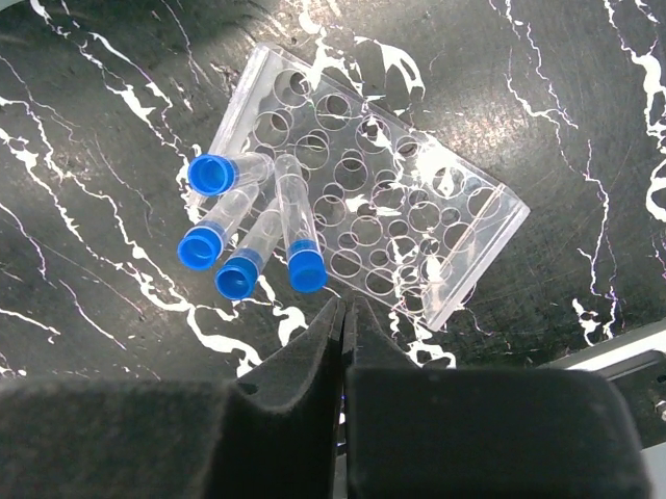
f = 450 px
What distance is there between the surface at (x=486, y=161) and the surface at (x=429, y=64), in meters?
They're about 0.054 meters apart.
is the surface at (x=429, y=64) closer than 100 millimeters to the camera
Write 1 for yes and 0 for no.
0
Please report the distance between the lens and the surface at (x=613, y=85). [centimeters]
20.1 centimeters.
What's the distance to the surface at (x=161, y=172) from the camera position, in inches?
It's roughly 9.3 inches from the lens.
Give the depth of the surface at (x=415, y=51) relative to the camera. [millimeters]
Roughly 203 millimeters.
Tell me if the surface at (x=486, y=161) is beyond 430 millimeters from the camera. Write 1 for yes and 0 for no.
0
